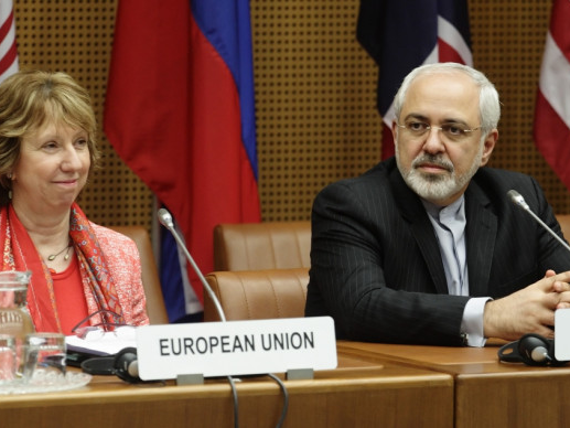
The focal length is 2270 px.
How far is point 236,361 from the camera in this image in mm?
3830

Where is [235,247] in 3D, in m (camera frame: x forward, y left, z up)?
(8.01, 0.18, -0.12)

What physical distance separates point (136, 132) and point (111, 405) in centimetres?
535

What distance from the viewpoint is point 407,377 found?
13.1 ft

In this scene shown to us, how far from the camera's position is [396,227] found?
6.00 metres

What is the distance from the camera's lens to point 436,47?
9297 millimetres

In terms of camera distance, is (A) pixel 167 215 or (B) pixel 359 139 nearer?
(A) pixel 167 215

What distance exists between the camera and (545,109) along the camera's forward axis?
980cm

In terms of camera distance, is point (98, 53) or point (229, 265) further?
point (98, 53)

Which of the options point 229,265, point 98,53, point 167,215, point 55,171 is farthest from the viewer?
point 98,53

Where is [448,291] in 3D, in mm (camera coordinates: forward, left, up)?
(6022, -434, -207)

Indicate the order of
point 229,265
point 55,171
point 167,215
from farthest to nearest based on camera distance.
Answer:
point 229,265 → point 55,171 → point 167,215

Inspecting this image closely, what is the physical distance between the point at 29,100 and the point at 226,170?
296 cm

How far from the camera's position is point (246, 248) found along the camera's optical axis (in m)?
8.03

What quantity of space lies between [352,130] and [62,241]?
4.82 meters

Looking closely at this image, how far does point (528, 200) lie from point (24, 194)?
4.74 feet

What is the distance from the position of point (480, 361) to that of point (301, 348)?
601mm

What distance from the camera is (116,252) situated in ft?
20.6

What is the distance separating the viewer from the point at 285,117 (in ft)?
34.8

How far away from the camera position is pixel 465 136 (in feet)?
20.6

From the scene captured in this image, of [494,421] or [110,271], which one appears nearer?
[494,421]

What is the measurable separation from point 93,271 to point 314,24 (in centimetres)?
473

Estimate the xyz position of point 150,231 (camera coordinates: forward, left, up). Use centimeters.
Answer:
(1000, 59, -8)
